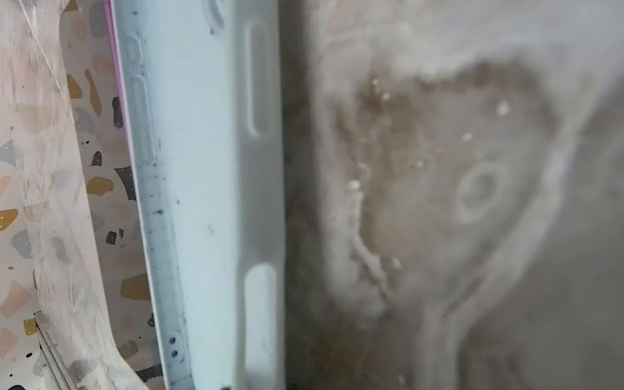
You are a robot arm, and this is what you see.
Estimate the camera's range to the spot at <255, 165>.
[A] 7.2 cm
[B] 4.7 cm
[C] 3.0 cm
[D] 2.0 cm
A
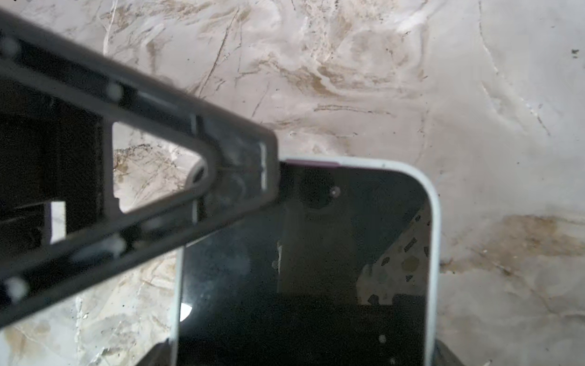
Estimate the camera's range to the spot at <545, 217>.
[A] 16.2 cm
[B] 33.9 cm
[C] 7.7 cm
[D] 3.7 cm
A
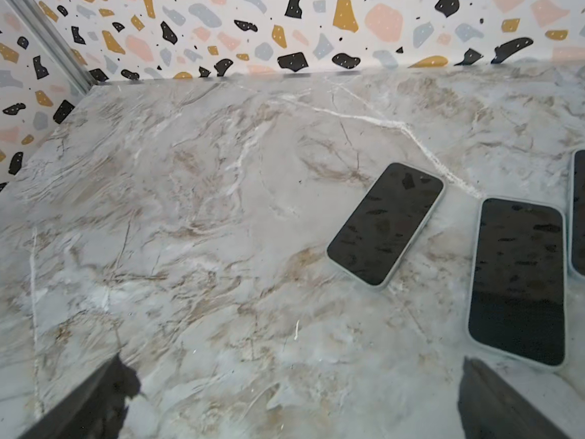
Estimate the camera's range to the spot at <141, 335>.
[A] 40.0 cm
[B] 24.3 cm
A
